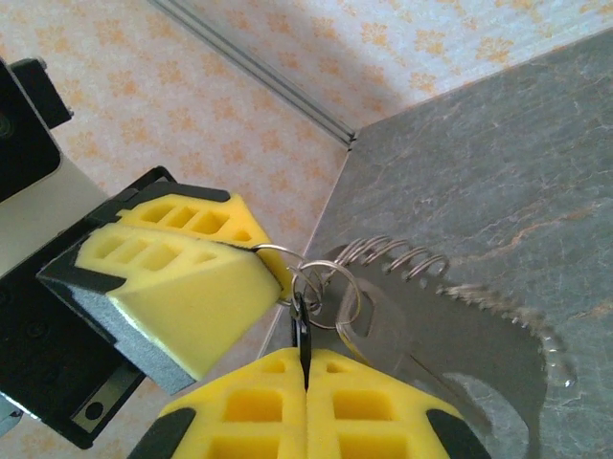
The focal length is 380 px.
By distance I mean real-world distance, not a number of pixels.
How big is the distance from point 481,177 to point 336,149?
1.610 ft

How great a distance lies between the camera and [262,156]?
2.791ft

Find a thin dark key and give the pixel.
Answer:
(301, 330)

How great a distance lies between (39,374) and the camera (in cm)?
12.3

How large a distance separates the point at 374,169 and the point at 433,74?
7.80 inches

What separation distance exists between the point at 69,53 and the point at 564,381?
2.840 ft

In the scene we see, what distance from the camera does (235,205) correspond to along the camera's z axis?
119mm

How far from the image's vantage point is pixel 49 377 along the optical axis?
0.13 meters

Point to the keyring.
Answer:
[324, 285]

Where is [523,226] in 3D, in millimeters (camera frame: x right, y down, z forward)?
(237, 0, 413)

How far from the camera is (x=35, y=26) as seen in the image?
0.65 meters

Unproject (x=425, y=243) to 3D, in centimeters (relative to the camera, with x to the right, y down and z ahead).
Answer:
(16.1, 2.4, 52.3)

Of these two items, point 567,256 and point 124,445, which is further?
point 124,445

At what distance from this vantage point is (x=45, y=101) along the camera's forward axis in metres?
0.13

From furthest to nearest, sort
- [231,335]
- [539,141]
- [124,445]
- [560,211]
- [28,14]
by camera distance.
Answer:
[124,445] > [28,14] > [539,141] > [560,211] > [231,335]

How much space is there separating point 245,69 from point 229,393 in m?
0.85

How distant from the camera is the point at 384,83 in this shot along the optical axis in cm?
71.8

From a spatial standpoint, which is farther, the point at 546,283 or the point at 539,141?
the point at 539,141

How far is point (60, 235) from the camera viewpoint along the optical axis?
12.6 centimetres
